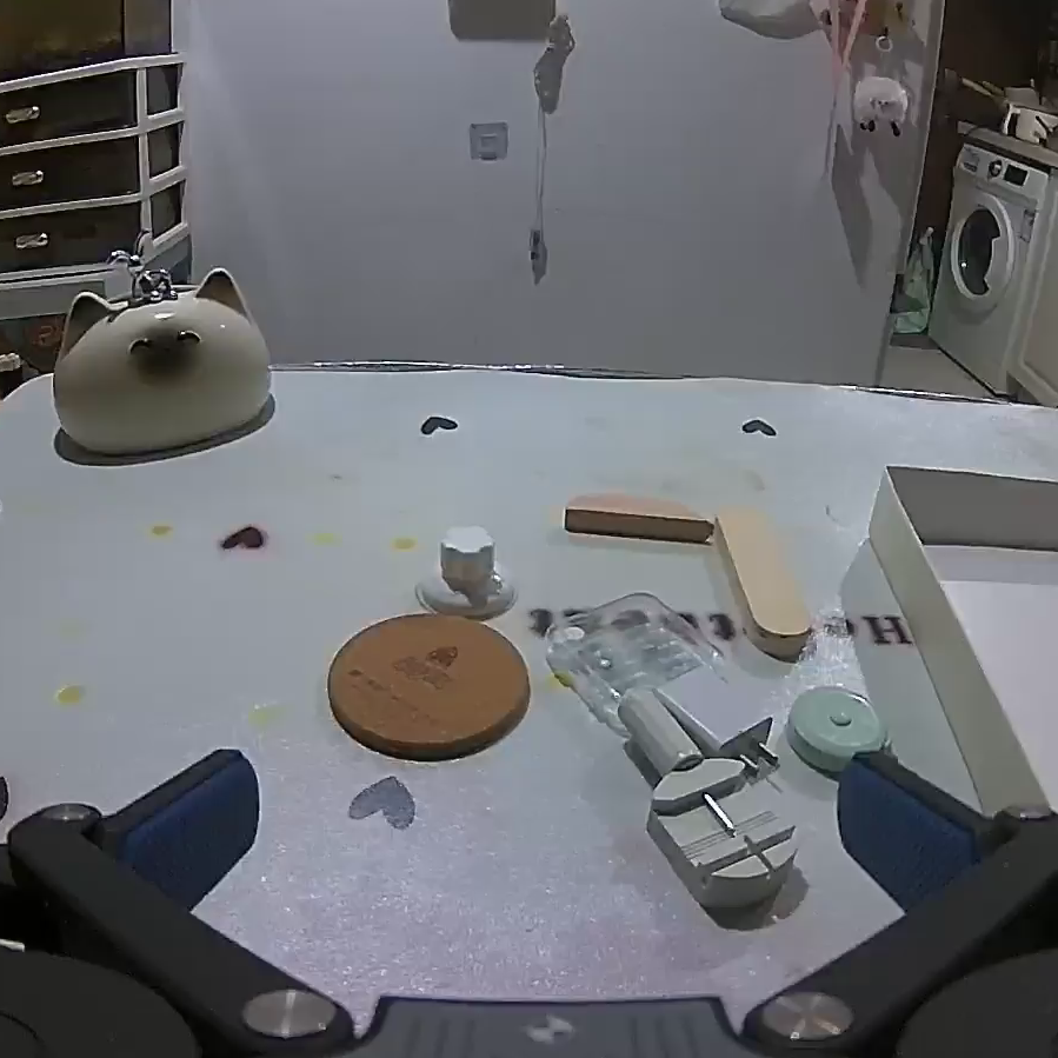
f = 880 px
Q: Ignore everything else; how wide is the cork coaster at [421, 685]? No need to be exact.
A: 4 inches
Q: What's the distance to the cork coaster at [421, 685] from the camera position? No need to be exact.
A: 16 inches
